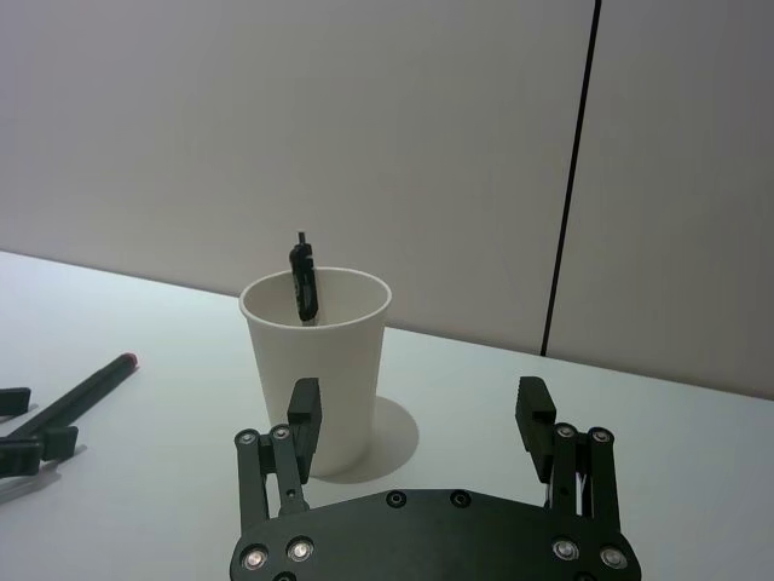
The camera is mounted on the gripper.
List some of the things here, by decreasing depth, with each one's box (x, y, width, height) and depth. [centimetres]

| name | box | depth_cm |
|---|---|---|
| black pen | [289, 231, 29, 96] | 30.6 |
| black pen | [0, 353, 137, 125] | 29.2 |
| white paper cup | [239, 268, 153, 208] | 25.3 |

